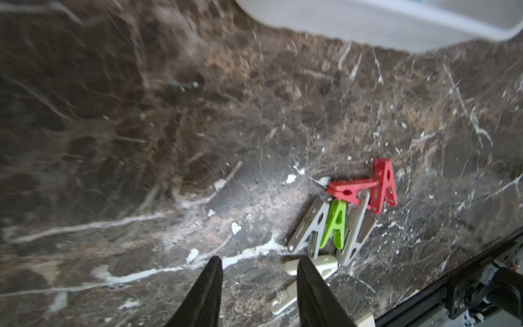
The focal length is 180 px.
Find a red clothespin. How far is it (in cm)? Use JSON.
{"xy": [344, 191], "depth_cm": 18.0}
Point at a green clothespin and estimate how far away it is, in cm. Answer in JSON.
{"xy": [335, 225], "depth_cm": 18.0}
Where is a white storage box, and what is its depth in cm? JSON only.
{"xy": [420, 25], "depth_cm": 11.4}
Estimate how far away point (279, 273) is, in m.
0.180
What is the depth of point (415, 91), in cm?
20.0
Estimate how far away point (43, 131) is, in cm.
10.5
